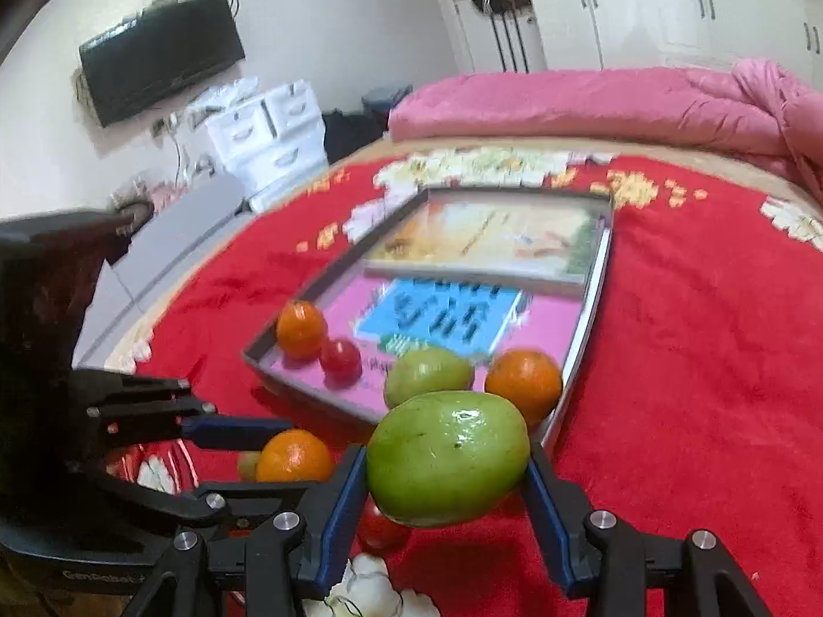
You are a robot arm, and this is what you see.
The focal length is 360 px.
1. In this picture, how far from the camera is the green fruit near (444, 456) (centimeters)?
~9.2 centimeters
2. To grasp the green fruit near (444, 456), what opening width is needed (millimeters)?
~47 millimeters
